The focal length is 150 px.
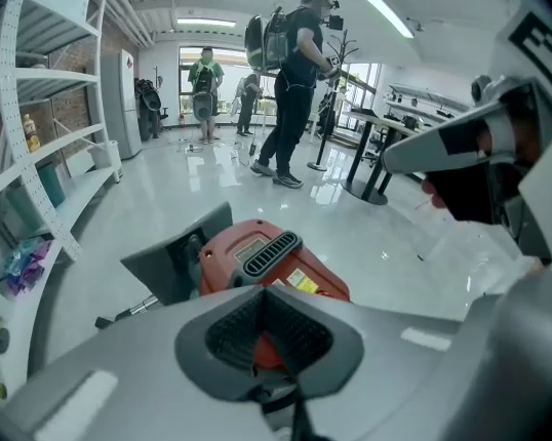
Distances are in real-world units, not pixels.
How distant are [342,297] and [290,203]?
0.978 meters

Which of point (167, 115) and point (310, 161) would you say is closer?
point (310, 161)

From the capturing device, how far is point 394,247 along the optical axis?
0.932 meters

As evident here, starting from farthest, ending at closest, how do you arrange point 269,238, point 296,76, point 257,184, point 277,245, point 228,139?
point 228,139 → point 257,184 → point 296,76 → point 269,238 → point 277,245

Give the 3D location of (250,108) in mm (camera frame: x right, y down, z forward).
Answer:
(-519, -2448, 2903)

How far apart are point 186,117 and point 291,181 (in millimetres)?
4554

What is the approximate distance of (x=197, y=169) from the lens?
1452 millimetres

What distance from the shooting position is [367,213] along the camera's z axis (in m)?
1.218

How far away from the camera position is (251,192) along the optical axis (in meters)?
1.217

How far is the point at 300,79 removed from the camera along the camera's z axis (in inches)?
34.88

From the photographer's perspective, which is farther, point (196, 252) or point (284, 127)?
point (284, 127)

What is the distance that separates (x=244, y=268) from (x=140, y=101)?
3.848 metres

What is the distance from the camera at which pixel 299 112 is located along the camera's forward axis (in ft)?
3.358

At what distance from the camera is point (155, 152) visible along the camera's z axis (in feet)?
6.036

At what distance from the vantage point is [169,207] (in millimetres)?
922

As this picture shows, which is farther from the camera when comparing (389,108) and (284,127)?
(389,108)

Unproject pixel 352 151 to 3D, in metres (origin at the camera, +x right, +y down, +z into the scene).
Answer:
(1.982, -1.764, 3.609)

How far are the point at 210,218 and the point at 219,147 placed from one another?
2353 mm

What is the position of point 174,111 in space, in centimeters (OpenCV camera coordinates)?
(-285.9, -314.6, 336.9)

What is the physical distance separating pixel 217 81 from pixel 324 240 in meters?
2.725

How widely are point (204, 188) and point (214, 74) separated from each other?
1.990 meters

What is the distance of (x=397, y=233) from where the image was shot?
1.068 metres

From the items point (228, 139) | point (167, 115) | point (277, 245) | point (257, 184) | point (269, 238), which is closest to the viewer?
point (277, 245)
